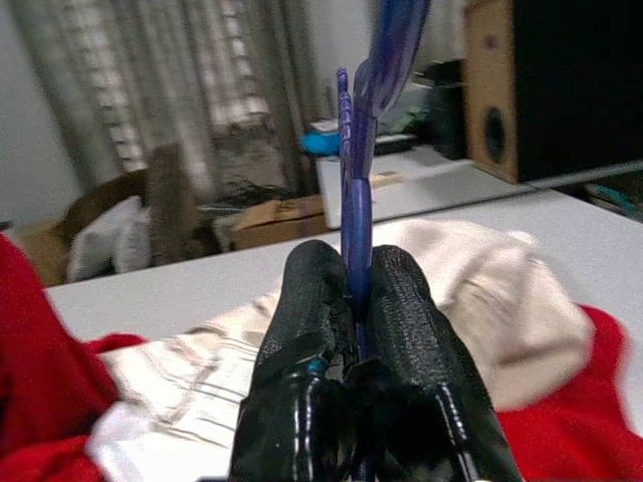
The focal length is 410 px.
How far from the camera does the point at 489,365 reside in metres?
0.212

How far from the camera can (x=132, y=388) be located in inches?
11.56

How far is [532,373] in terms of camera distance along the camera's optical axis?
0.830 ft

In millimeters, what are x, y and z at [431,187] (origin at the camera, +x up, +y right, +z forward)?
(102, 238, 845)

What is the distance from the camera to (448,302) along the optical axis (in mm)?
200

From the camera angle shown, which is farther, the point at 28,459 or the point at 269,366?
the point at 28,459

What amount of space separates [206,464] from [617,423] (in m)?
0.227

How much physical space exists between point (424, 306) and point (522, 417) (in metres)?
0.212

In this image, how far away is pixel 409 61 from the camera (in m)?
0.067

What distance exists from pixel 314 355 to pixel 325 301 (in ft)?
0.040

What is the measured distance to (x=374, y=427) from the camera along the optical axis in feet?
0.201

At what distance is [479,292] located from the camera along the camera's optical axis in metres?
0.218

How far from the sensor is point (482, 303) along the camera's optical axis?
0.217 metres

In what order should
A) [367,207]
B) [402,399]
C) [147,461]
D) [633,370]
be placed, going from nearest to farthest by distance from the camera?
[402,399]
[367,207]
[147,461]
[633,370]

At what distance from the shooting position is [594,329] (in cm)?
30.9

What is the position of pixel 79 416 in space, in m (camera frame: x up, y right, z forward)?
(-0.126, -0.165, 0.282)

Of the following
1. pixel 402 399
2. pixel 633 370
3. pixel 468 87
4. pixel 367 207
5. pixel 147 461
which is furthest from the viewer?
pixel 468 87

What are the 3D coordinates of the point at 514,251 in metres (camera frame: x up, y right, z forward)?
(-0.010, 0.123, 0.250)

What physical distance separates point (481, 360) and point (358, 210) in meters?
0.155

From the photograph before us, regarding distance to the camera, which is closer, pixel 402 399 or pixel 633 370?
pixel 402 399

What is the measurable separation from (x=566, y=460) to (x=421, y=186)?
702 millimetres

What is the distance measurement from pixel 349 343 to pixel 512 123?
2.527 feet

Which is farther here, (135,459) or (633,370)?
(633,370)
